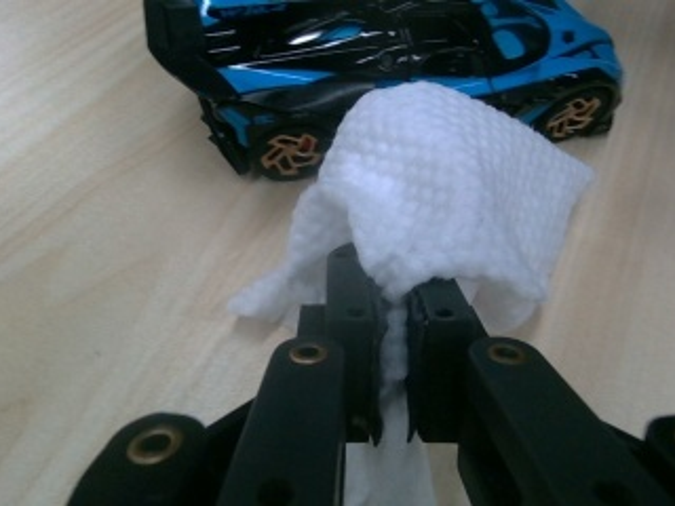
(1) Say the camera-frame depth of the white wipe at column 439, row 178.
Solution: 8.2 centimeters.
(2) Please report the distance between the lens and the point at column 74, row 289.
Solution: 11.1 centimeters.
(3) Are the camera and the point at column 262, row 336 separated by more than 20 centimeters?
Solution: No.
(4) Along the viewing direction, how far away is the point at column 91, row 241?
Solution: 11.8 centimeters.
